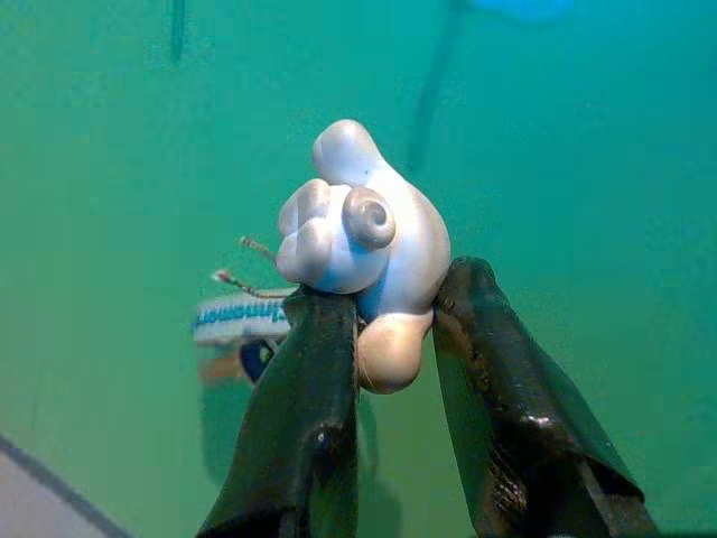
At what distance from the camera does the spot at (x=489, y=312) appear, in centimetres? 8 centimetres
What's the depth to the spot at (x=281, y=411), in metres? 0.06 metres
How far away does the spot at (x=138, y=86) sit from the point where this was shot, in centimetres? 16 centimetres
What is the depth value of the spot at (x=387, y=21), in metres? 0.13 metres
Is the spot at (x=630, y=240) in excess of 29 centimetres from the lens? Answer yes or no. no
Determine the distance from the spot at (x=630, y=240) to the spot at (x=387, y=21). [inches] 4 inches
